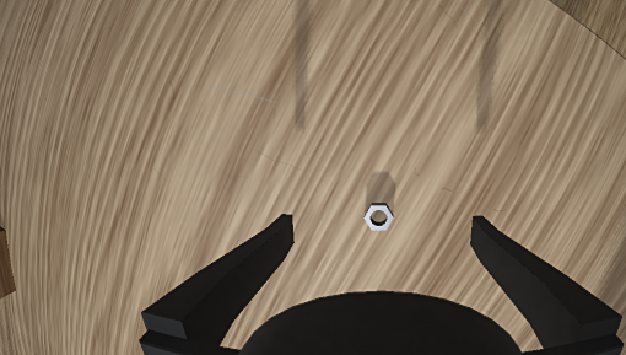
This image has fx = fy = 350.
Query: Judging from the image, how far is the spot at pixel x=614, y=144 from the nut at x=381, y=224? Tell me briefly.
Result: About 14.3 centimetres.
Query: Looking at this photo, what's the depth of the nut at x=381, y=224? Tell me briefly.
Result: It's about 17.6 centimetres away.
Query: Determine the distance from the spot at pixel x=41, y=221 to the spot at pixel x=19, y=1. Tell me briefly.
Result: Around 18.6 centimetres, point to point.
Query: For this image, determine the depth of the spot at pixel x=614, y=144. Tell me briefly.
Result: That's 14.6 centimetres.
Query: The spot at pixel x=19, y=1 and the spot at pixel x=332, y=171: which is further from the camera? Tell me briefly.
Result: My answer is the spot at pixel x=19, y=1.
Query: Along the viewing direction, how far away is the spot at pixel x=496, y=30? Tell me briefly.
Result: I'd say 15.0 centimetres.
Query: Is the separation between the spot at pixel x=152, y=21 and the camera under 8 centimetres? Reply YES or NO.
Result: NO
